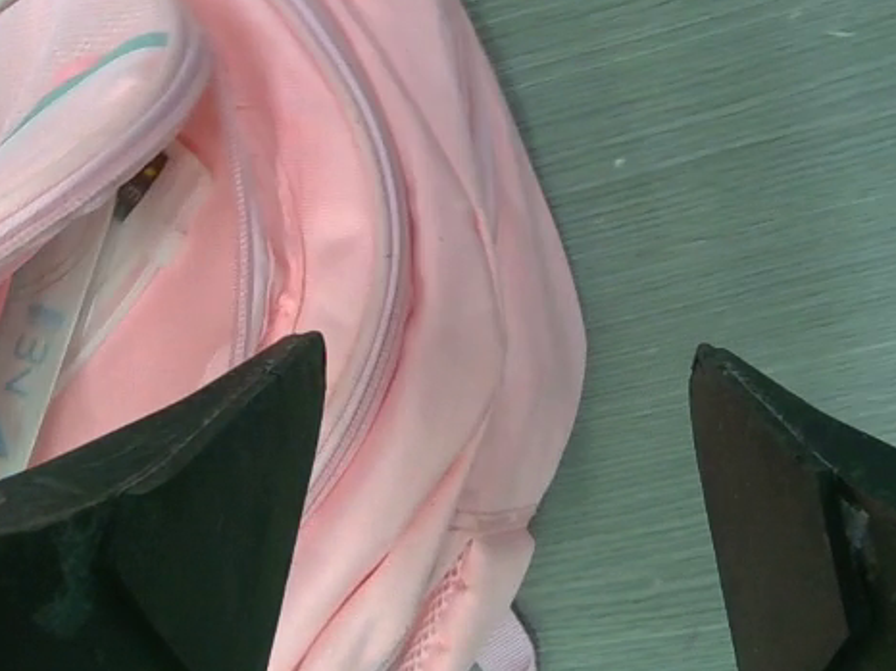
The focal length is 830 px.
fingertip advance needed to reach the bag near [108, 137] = 2.3 in
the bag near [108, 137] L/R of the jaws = Left
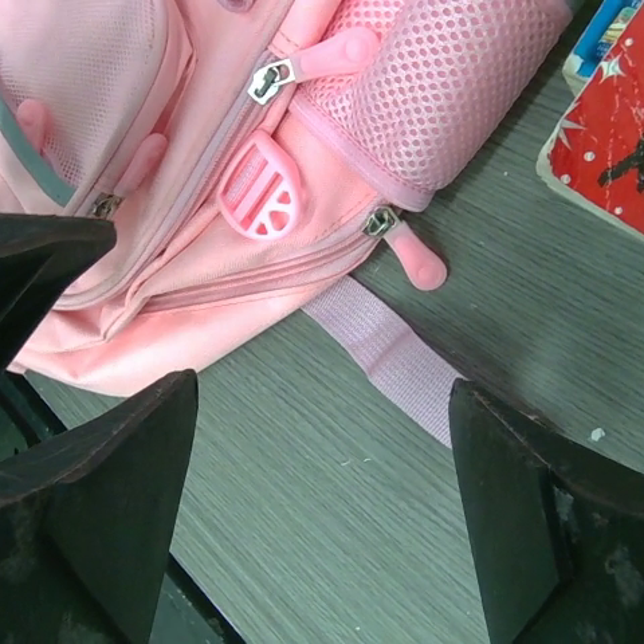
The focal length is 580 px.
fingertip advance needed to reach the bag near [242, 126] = 4.4 in
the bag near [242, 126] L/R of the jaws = Left
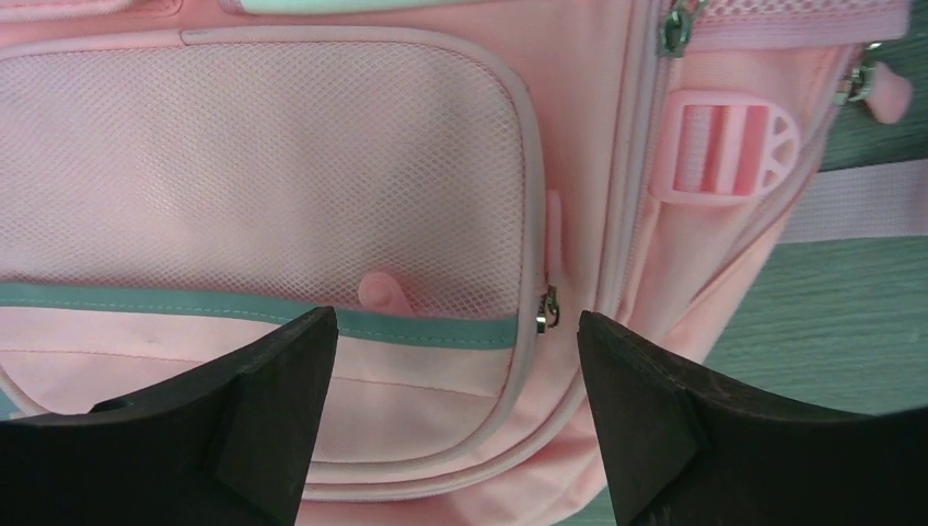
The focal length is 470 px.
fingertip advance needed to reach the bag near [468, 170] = 1.2 in
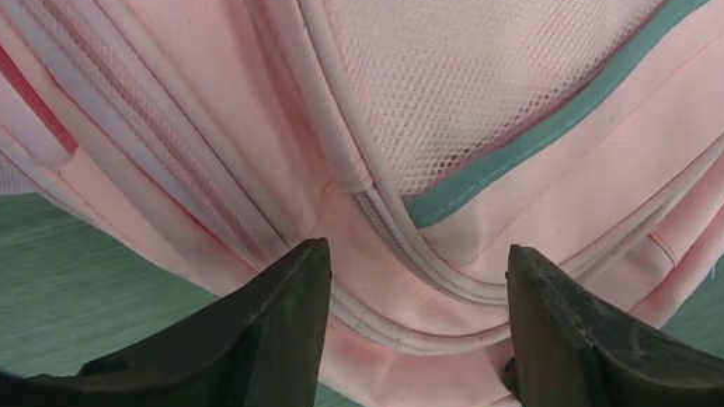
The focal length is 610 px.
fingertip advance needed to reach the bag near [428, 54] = 1.4 in
